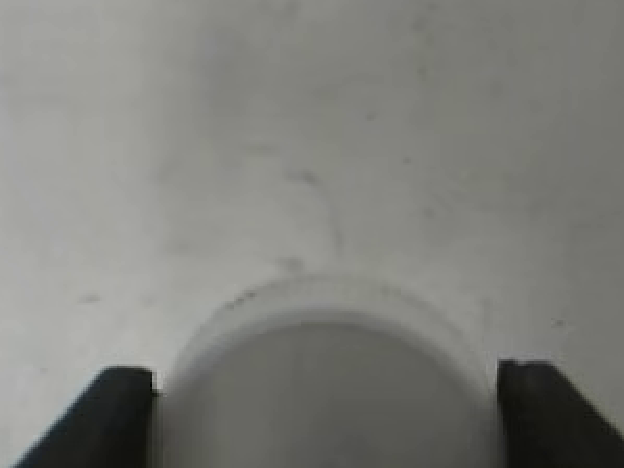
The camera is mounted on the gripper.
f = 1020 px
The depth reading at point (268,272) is 0.170 meters.
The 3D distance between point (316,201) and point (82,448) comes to 0.077 meters.
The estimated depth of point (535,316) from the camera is 0.167 meters.
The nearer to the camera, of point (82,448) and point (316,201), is point (82,448).
